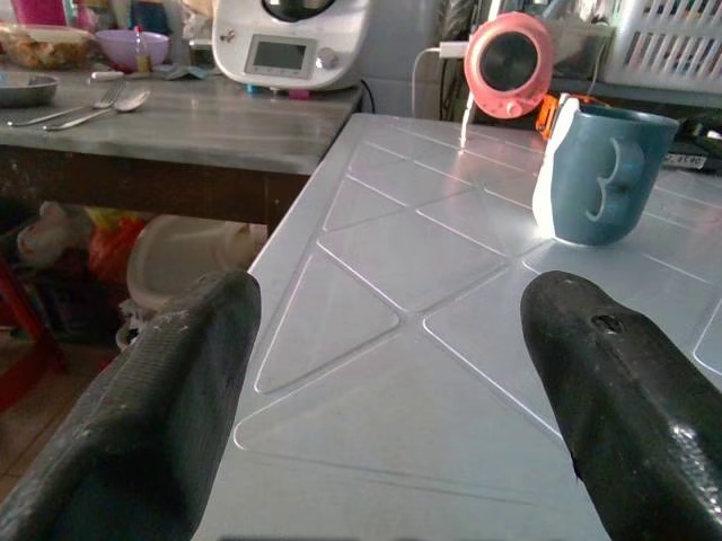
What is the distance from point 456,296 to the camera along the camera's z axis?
255mm

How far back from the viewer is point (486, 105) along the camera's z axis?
71.5cm

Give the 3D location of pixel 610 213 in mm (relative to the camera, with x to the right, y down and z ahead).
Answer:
(167, -36, 303)

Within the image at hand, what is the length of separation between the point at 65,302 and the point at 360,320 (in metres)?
1.189

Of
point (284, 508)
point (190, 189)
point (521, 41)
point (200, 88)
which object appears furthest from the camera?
point (200, 88)

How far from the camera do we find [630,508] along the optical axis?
2.46 inches

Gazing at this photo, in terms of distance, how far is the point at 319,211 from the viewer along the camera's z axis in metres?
0.352

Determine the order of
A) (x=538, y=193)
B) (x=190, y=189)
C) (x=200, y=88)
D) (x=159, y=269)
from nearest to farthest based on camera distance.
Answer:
(x=538, y=193)
(x=190, y=189)
(x=200, y=88)
(x=159, y=269)

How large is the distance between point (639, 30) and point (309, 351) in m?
0.743

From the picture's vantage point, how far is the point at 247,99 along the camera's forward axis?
2.482 ft

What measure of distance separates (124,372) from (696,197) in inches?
22.86

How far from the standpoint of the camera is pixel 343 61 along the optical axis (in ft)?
2.585

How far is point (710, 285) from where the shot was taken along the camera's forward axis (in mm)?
295

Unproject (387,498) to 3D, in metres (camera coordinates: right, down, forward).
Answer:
(0.008, 0.073, 0.141)

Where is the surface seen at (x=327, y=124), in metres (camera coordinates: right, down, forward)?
(-0.049, -0.201, 0.638)

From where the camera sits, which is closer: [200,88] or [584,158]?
[584,158]

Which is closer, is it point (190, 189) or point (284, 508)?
point (284, 508)

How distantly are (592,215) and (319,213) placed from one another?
0.634ft

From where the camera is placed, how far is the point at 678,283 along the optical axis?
294 mm

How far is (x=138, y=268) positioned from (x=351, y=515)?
1.003 meters

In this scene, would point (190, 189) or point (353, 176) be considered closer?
point (353, 176)

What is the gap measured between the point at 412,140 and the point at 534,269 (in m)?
0.367

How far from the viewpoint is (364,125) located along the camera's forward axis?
2.211 feet
